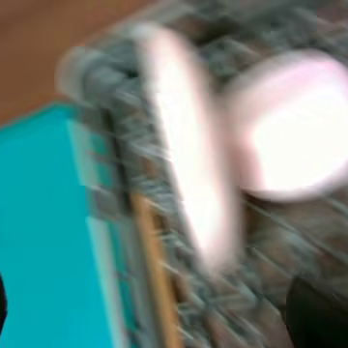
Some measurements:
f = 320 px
the pale bowl at <307, 126> depth (cm): 19.5
side shift to align with the pale bowl at <307, 126> (cm): 10.1 to the right
Wrist camera up/down from the tool axis toward the pale bowl at <307, 126>: up
